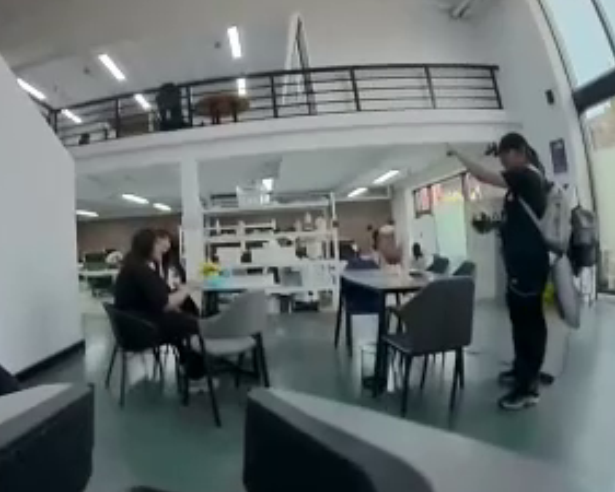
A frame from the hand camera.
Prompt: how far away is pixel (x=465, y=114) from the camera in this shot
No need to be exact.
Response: 4.7m

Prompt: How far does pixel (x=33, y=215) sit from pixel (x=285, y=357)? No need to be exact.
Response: 2.4m

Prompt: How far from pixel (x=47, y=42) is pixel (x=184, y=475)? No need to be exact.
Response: 6.1m

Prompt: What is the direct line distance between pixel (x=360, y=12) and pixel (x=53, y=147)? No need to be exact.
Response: 4.8m

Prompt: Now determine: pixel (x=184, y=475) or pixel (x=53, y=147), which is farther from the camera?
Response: pixel (x=53, y=147)

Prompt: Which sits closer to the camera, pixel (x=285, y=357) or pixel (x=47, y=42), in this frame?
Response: pixel (x=285, y=357)

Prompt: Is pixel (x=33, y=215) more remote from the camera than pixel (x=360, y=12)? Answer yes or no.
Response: no

